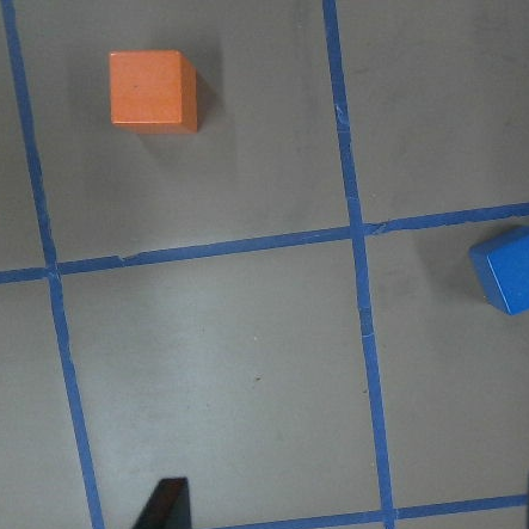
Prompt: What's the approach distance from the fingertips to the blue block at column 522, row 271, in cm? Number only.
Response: 23.5

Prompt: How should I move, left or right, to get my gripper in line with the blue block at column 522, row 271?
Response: right

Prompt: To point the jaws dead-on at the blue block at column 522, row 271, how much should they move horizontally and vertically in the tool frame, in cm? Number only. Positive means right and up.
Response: (13.3, 4.3)

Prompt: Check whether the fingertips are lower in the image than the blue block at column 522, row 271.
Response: yes

